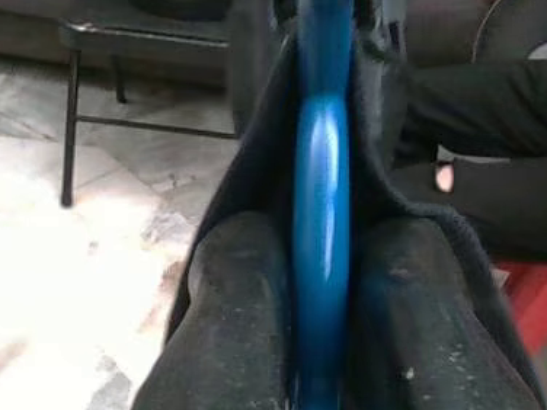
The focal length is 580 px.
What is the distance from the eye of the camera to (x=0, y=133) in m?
1.336

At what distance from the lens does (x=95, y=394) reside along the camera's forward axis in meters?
0.901

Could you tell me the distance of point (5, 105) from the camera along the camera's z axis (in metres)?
1.412

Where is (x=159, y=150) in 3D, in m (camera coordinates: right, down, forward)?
(-0.263, -0.124, 1.361)

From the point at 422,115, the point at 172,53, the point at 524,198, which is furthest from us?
the point at 172,53

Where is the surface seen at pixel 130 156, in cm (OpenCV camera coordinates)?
(-32.4, -10.8, 133.0)

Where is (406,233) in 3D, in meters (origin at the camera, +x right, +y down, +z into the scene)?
(0.020, 0.004, 0.086)

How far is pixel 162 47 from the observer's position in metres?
0.996

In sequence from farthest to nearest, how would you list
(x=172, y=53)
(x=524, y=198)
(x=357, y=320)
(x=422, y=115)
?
(x=172, y=53), (x=422, y=115), (x=524, y=198), (x=357, y=320)

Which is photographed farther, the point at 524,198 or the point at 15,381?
the point at 15,381

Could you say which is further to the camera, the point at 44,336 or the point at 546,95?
the point at 44,336

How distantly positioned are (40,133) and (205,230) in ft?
4.474

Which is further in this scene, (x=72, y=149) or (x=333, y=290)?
(x=72, y=149)

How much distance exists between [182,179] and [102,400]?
1.779ft

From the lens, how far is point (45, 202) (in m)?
1.190

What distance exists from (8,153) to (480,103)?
99.1 cm

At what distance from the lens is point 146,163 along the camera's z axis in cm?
132.0

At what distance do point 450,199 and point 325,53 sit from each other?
61.1 cm

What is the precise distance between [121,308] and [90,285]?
78 mm

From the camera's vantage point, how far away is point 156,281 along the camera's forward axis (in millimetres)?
1078

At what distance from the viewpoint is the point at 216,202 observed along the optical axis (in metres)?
0.103

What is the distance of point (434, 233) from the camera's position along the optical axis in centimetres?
8.8

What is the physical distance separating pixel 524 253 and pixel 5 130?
114.8 centimetres
